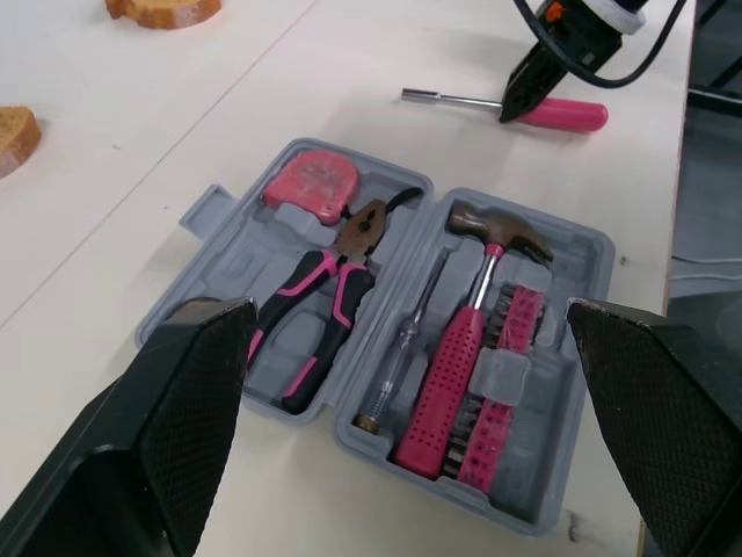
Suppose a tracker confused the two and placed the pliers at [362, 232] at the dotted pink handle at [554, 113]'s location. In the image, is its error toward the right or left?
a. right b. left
a. right
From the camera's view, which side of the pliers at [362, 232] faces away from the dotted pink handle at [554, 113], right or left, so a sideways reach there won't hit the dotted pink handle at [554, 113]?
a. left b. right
a. left
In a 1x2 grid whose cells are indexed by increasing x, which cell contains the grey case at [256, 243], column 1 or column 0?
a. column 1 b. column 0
b. column 0
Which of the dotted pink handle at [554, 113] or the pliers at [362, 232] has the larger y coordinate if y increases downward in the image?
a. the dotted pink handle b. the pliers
b. the pliers
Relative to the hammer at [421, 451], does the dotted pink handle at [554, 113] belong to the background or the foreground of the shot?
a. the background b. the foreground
a. the background
